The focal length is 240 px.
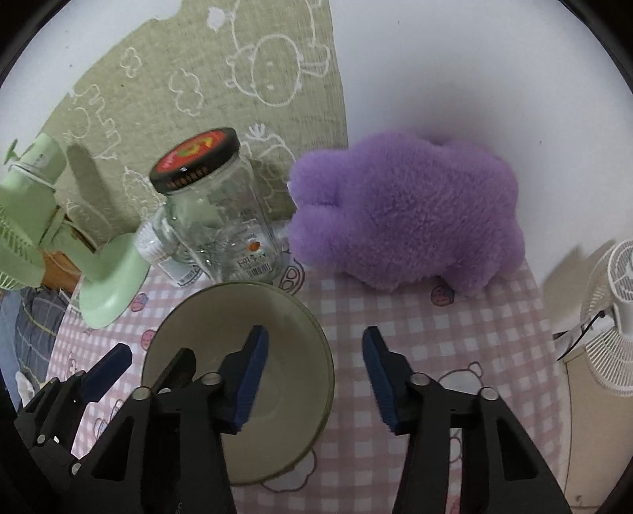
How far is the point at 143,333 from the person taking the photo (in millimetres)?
221

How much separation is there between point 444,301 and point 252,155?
23.5 centimetres

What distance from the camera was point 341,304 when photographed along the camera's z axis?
210 mm

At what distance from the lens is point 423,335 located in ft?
0.59

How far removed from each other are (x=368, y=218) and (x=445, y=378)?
5.48 inches

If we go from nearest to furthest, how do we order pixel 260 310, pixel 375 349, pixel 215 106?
1. pixel 375 349
2. pixel 260 310
3. pixel 215 106

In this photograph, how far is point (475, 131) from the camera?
172 millimetres

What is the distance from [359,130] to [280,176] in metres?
0.10

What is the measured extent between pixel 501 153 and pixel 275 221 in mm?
278

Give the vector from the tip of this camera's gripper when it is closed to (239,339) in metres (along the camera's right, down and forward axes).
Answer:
(-0.053, 0.011, 0.029)

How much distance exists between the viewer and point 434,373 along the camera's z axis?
0.16m

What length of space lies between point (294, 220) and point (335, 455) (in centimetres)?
19.4

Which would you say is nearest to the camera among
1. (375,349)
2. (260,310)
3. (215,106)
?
(375,349)

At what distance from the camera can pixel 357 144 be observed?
190 mm

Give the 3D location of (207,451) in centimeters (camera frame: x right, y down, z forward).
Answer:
(-2.8, 4.8, 4.6)

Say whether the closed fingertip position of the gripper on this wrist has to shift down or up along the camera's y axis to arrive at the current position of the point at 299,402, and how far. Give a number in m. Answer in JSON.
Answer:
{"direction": "down", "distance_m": 0.036}

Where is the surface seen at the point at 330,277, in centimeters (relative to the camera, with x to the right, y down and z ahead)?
(1.5, 0.6, 22.8)

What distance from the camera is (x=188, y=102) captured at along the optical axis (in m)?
0.17

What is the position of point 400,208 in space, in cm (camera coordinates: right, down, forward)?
(6.1, -4.5, 16.2)

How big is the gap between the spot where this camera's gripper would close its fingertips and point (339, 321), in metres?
0.07

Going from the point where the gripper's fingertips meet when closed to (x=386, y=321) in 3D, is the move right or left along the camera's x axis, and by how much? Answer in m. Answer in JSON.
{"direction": "right", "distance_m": 0.059}

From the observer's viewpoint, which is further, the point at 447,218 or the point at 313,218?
the point at 313,218

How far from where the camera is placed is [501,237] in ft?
0.51

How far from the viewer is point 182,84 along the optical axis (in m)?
0.16

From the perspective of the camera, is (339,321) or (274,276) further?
(274,276)

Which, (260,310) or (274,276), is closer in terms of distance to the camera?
(260,310)
